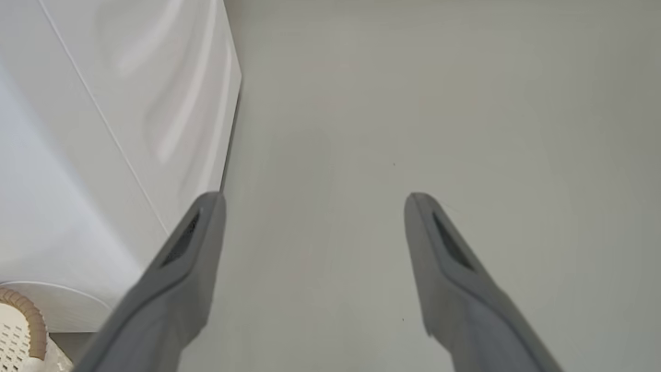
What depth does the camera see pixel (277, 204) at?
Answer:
About 0.587m.
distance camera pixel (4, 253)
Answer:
About 0.336m.
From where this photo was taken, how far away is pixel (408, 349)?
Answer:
About 0.451m.
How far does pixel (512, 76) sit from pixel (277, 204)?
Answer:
About 0.433m.
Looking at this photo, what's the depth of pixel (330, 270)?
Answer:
About 0.517m.
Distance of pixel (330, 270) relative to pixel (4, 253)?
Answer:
About 0.316m.
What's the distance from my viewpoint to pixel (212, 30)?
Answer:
About 0.601m.
